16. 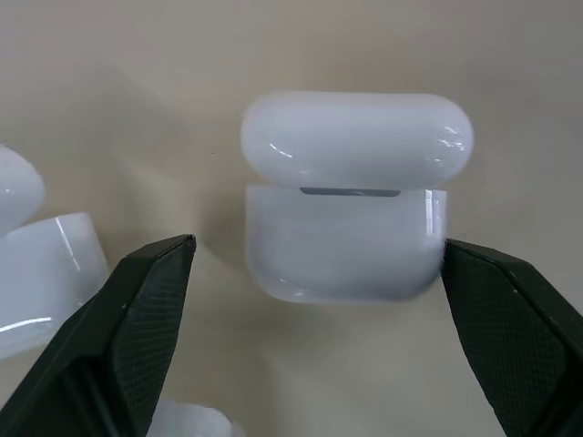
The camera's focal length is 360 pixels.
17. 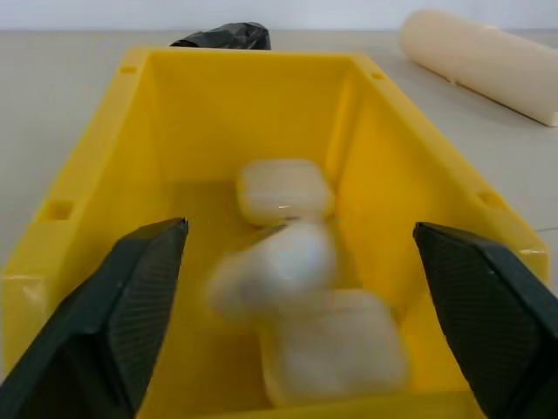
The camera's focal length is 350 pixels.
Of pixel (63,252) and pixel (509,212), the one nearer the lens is pixel (63,252).
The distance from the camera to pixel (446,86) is 0.42 metres.
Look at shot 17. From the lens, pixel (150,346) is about 0.07 metres away.
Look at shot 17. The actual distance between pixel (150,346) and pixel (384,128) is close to 0.13 metres.
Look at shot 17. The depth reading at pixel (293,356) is 0.12 metres.
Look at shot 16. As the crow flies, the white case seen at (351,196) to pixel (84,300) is 0.07 metres.
